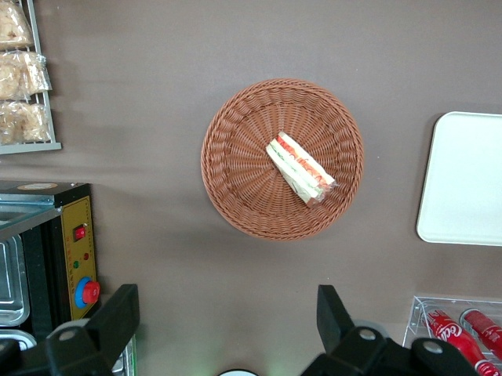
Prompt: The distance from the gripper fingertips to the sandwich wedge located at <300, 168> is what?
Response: 14.6 in

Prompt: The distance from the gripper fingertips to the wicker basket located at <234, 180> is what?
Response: 17.3 in

